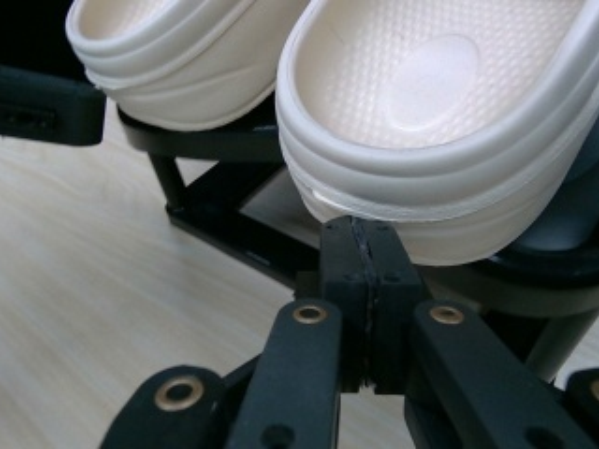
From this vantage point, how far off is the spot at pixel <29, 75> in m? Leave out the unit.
0.166

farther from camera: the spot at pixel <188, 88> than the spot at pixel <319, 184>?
yes

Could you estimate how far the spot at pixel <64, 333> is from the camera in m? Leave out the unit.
0.253

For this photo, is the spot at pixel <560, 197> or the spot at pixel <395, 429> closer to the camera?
spot at pixel <560, 197>

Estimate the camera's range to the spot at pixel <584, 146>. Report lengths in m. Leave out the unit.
0.142

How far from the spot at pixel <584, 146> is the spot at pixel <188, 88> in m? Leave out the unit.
0.152

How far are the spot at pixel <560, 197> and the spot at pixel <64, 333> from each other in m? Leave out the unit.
0.272

